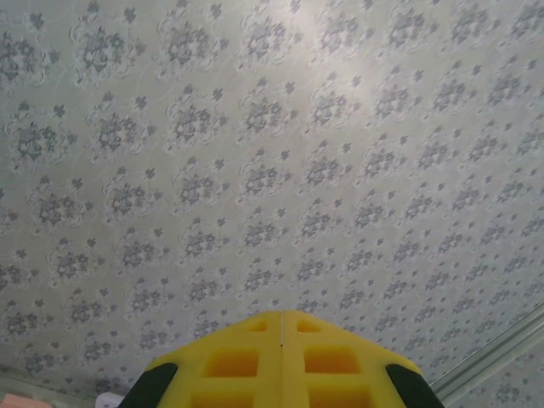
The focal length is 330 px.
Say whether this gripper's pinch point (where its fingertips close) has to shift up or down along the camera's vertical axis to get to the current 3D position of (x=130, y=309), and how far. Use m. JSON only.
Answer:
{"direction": "down", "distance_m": 0.127}

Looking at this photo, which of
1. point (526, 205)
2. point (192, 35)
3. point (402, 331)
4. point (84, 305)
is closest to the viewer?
point (192, 35)

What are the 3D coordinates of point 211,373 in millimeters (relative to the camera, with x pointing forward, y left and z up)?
(68, 13, -35)

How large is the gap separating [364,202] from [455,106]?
0.185 meters

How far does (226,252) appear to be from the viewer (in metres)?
0.498

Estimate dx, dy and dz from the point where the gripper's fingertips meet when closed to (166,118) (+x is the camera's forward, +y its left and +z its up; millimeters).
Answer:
(299, 131, 136)

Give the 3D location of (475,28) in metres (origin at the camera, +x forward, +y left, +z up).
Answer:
(0.421, -0.255, 0.225)

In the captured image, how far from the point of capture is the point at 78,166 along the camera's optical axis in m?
0.396

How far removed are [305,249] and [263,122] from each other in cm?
21.4

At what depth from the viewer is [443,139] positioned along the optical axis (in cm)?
48.8

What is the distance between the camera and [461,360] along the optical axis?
78.7cm

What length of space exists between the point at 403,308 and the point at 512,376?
0.341 m

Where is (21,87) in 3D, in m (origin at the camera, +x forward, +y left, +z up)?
(0.346, 0.267, 0.123)

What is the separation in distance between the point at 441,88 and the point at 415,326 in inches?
18.78

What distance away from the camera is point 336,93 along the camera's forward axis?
0.421 m

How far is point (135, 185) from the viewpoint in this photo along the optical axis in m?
0.422

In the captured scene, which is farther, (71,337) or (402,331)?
(402,331)

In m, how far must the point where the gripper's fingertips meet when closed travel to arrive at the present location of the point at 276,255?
0.430

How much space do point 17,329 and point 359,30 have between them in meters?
0.623

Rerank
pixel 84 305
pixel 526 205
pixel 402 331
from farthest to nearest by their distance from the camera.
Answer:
1. pixel 402 331
2. pixel 526 205
3. pixel 84 305

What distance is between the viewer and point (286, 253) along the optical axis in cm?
52.4

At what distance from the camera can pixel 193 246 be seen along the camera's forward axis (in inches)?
18.96

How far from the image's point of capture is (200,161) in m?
0.425

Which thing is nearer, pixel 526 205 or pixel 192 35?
pixel 192 35

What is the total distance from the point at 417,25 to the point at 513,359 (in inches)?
29.99

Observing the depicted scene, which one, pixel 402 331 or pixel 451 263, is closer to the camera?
pixel 451 263

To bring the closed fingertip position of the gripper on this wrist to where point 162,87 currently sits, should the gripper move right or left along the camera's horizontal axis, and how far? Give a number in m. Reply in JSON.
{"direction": "left", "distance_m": 0.130}
